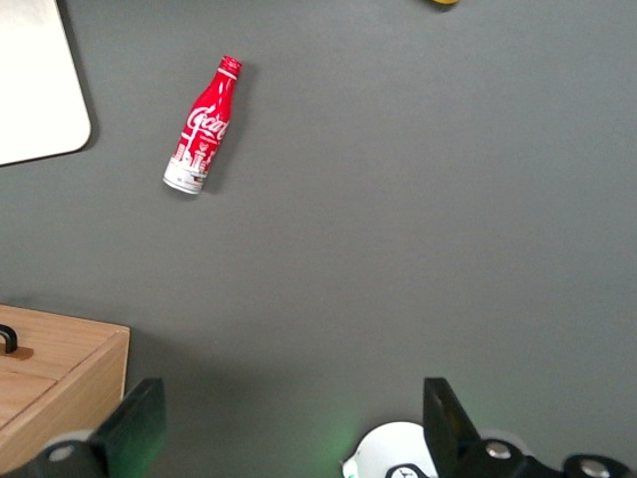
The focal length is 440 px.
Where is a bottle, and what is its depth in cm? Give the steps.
Location: (209, 118)
Edge pixels: (179, 190), (233, 58)
Apparent span = √((233 − 179)² + (190 − 58)²) = 143 px
Real span ≈ 18.8 cm
Distance from the camera = focal length × real span / apparent span = 440 × 18.8 / 143 = 57.8 cm
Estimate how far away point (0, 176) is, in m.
0.633
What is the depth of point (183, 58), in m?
0.605
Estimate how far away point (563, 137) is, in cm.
62.9
